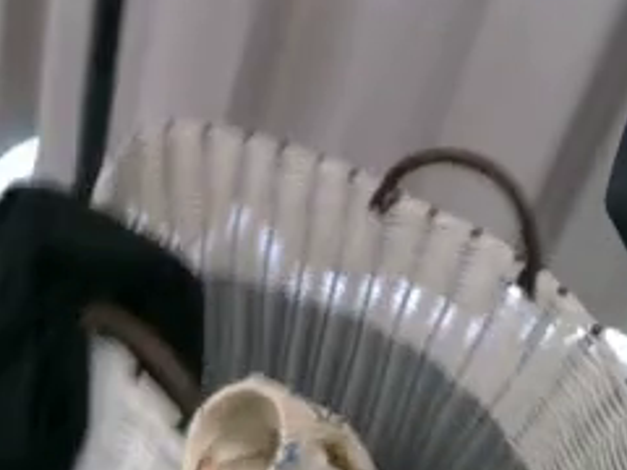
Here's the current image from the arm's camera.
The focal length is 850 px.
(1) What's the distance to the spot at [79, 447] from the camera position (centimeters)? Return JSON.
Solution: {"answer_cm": 52.1}
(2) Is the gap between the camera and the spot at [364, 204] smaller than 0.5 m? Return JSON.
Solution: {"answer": false}
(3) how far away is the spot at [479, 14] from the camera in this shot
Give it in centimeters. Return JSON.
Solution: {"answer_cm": 104.0}
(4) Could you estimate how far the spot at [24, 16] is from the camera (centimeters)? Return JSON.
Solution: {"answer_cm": 106.4}
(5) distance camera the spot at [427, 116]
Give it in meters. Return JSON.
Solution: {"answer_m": 1.119}
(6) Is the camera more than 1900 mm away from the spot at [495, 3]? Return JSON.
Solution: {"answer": false}
